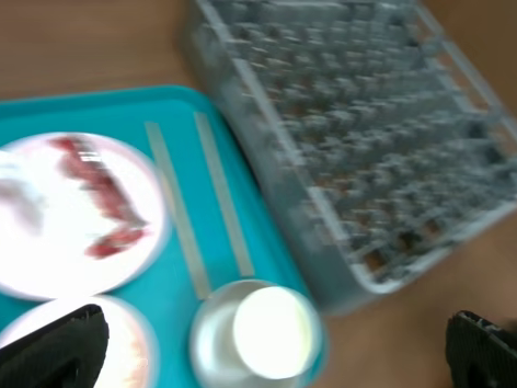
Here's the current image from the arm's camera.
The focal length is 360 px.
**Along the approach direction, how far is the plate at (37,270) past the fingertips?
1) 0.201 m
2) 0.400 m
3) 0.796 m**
1

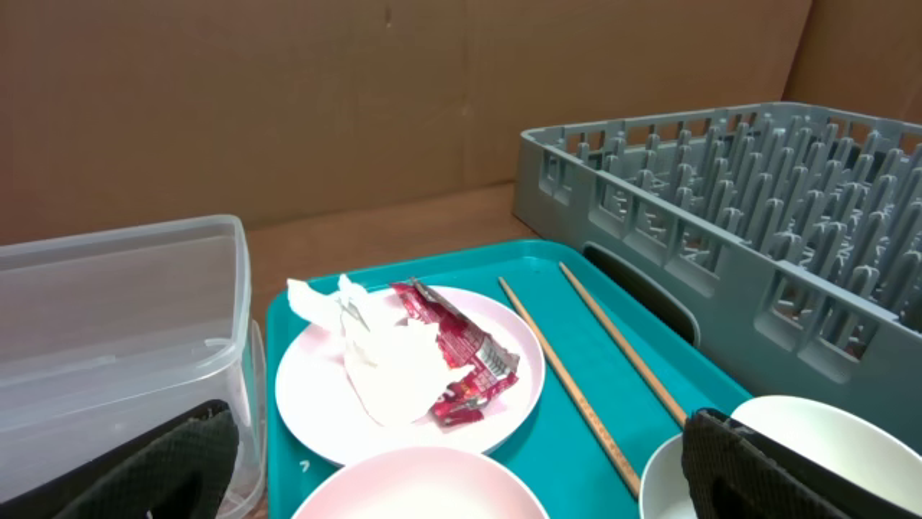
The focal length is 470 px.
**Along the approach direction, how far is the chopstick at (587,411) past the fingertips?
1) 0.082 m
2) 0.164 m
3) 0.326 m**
2

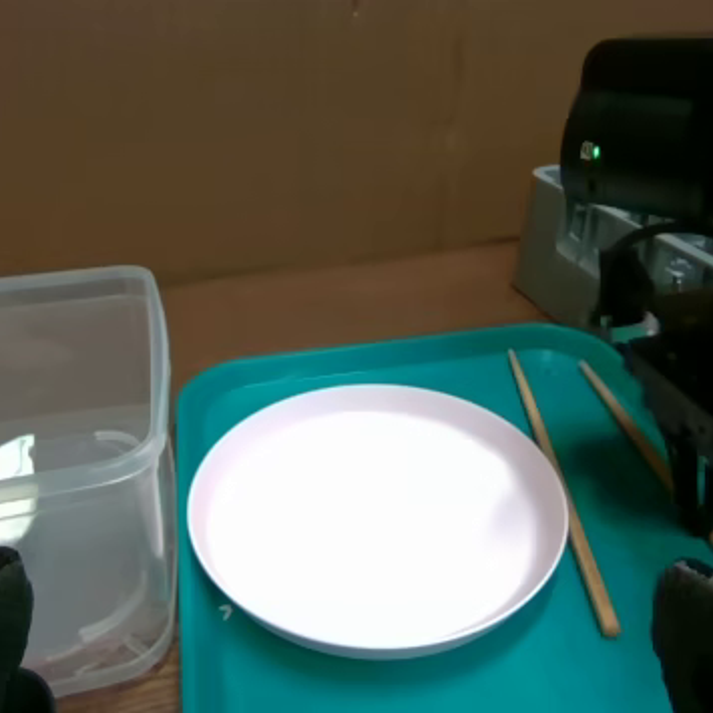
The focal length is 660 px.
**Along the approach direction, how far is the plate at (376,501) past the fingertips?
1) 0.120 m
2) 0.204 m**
2

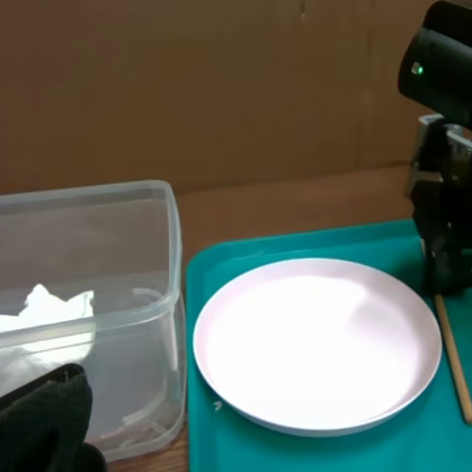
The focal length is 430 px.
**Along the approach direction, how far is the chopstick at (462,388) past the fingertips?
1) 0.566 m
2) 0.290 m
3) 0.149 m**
3

